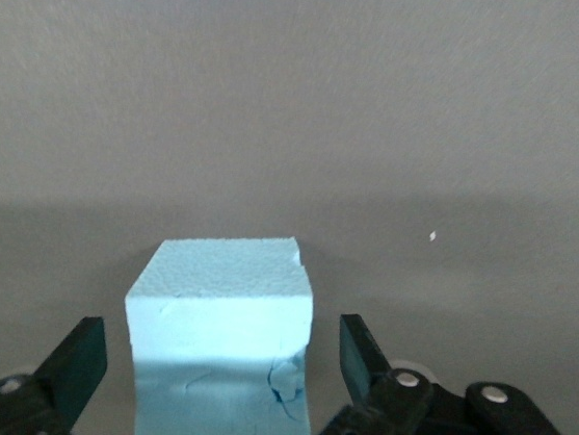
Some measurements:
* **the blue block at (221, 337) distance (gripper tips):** 1.5 in
